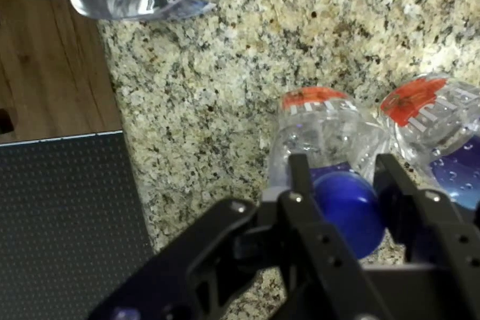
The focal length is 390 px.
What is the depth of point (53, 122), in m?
1.25
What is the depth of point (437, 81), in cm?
28.0
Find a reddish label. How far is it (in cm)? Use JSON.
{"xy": [412, 96], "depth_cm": 27.7}
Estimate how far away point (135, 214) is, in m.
1.34
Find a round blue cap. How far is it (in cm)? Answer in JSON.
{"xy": [346, 198], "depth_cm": 14.6}
